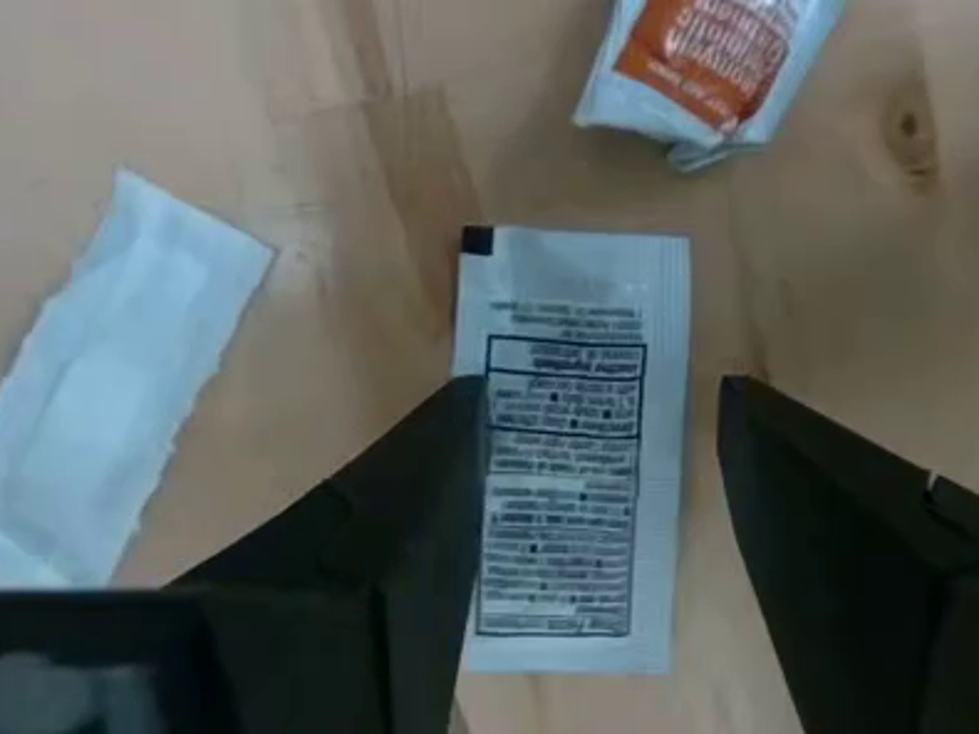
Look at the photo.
Q: After a pan to centre the white strip packet at <90, 375> that stops halfway, on which side of centre does the white strip packet at <90, 375> remain, right or left?
(A) left
(B) right
A: (A) left
Q: If something is placed just left of the white printed sachet at <573, 425> in the picture, is it on the side of the white printed sachet at <573, 425> that faces the white strip packet at <90, 375>?
(A) yes
(B) no
A: (A) yes
